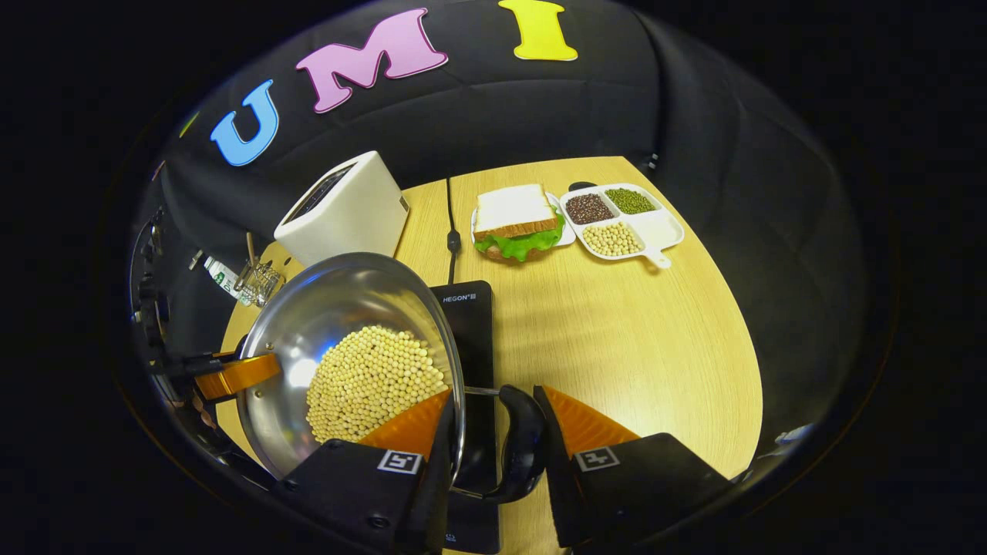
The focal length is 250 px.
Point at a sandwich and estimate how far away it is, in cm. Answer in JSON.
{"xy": [519, 222], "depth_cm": 27.7}
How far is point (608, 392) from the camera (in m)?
0.186
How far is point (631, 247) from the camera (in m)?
0.263
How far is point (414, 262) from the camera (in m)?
0.360
